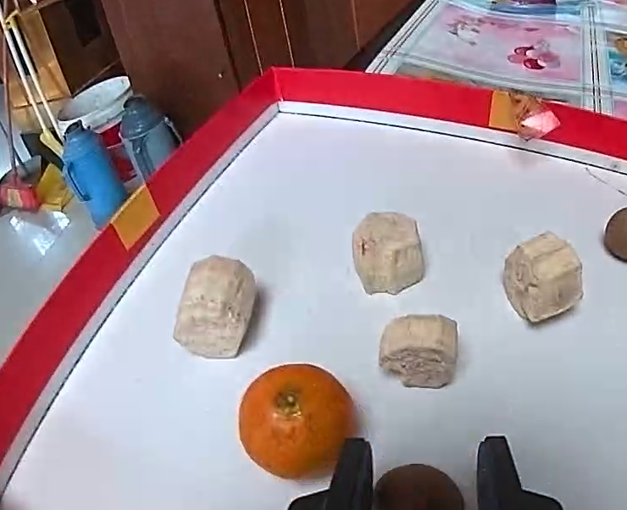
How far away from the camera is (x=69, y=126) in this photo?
4.830 feet

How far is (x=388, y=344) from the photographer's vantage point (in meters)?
0.148

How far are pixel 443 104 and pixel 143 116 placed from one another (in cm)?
138.4

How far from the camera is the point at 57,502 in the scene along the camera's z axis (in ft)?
0.490

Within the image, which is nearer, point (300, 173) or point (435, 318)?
point (435, 318)

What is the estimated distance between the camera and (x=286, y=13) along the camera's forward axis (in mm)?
1377

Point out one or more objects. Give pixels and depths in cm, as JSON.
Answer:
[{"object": "brown round fruit", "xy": [418, 506], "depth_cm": 12.6}, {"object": "orange", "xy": [297, 419], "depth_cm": 12.9}, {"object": "red-rimmed white tray", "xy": [29, 358], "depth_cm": 17.0}]

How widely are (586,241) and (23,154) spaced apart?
2308mm

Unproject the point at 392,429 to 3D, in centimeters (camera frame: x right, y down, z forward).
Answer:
(2.3, 5.2, 14.8)

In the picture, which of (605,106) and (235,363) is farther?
(605,106)

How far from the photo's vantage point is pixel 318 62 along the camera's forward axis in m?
1.499

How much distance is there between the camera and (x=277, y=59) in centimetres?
146.0

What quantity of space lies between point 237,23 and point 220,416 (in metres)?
1.390

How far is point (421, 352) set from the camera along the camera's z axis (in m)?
0.145

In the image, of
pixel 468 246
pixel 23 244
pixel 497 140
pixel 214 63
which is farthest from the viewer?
pixel 23 244

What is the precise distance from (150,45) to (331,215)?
4.804ft

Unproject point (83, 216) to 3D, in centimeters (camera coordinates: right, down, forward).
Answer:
(-83.2, -15.6, 174.6)

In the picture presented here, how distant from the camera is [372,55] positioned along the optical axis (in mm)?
365
